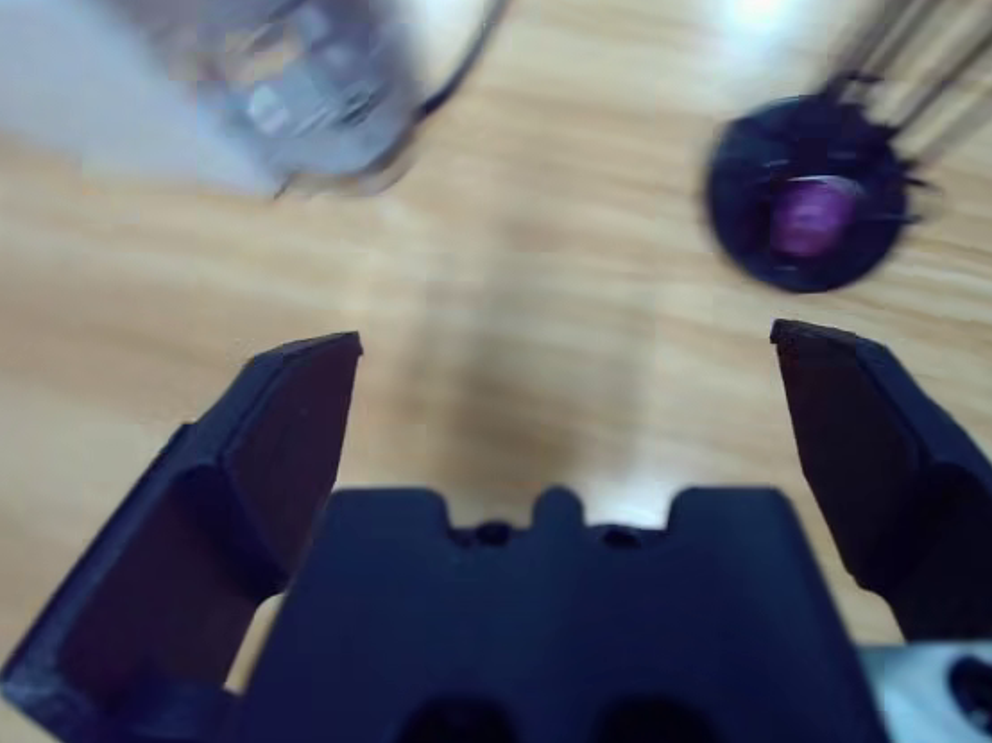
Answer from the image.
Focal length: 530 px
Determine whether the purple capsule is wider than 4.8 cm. Nope
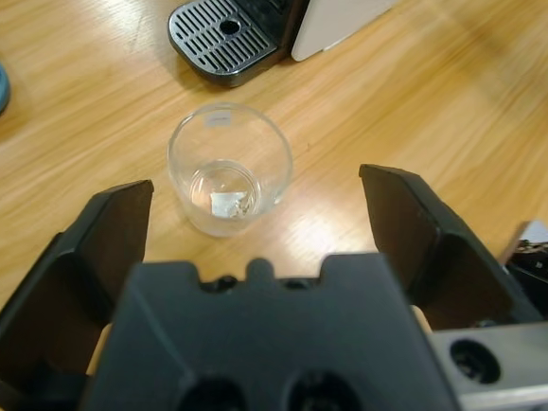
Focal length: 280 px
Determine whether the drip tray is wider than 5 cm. Yep
